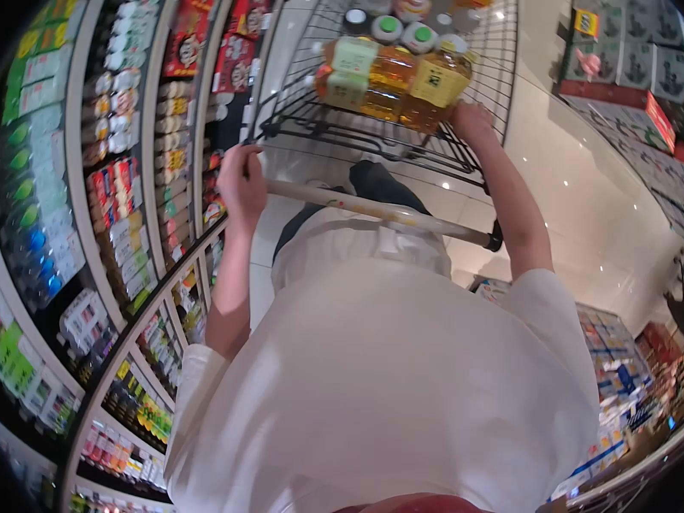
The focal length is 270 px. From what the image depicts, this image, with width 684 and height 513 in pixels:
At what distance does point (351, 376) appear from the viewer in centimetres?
21.7

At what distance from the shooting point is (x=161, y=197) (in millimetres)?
740

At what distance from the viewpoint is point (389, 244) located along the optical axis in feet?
1.399

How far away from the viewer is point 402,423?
0.544 ft

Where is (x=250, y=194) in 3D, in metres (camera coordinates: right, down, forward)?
(-0.150, -0.100, 0.404)

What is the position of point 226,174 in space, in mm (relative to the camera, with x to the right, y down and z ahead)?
(-194, -136, 396)

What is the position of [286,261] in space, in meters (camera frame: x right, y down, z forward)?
(-0.110, 0.010, 0.523)

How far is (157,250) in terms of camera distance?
715 millimetres

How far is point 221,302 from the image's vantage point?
1.328 feet

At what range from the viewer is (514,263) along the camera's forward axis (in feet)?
1.059

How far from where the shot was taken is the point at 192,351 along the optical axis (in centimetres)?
29.7

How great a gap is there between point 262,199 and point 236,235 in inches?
2.92

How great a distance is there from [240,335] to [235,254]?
13.8 cm

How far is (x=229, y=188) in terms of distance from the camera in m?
0.402
